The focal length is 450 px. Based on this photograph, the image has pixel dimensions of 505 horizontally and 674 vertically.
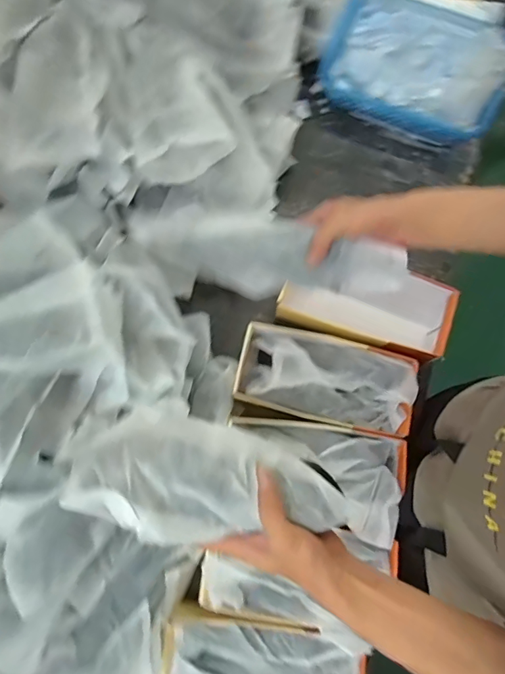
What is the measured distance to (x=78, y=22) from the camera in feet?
2.245

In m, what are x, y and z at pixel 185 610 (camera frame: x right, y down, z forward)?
(-0.098, 0.398, 0.649)

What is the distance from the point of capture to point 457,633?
1.213ft

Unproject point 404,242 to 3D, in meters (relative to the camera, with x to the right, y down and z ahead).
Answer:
(0.162, -0.101, 0.477)

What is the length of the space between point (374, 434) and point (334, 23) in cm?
76.6

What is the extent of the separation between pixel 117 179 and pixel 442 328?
0.583m

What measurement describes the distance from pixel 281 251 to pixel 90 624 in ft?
2.004

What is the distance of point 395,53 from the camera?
2.888 ft

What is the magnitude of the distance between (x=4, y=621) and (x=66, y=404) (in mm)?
260

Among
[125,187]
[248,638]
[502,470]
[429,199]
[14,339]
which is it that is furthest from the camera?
[125,187]

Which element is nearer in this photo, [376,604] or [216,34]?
[376,604]

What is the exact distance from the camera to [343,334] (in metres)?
0.729

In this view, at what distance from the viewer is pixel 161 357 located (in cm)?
69.1

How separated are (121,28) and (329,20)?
39.3 centimetres

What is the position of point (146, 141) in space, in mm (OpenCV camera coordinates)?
(-155, -287, 657)

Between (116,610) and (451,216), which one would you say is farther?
(116,610)

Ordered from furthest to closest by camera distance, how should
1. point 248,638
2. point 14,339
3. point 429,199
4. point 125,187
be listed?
point 125,187, point 248,638, point 14,339, point 429,199

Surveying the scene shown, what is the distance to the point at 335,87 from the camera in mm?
888

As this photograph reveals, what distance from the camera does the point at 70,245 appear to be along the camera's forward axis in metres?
0.640

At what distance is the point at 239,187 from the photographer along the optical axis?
717mm

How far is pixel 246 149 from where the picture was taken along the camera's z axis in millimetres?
720

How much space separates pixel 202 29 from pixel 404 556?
0.877 metres

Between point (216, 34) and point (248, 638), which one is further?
point (216, 34)
